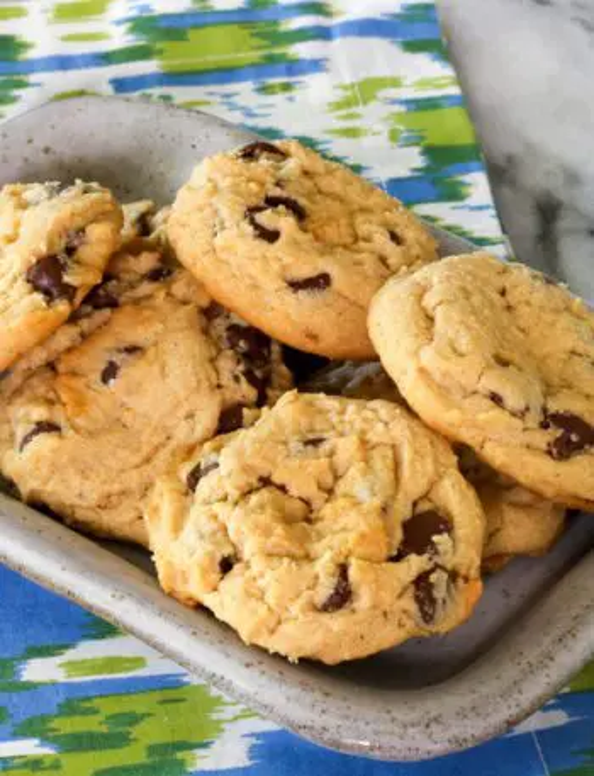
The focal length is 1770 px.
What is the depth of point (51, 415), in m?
0.411
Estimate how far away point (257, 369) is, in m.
0.422
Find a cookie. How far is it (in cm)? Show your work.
Location: (323, 528)
Edges: (146, 522), (482, 535)
Size in pixels = √((482 - 146)² + (535 - 522)²) = 336 px
Real size ≈ 7.2 cm
Distance from the camera = focal length × real size / size in pixels = 1770 × 7.2 / 336 = 37.9 cm
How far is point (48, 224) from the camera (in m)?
0.409
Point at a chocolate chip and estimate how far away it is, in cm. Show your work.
Location: (421, 534)
Edges: (391, 559), (442, 515)
Size in pixels = √((442 - 391)² + (559 - 515)²) = 67 px
Real size ≈ 1.4 cm
Distance from the camera = focal length × real size / size in pixels = 1770 × 1.4 / 67 = 37.0 cm
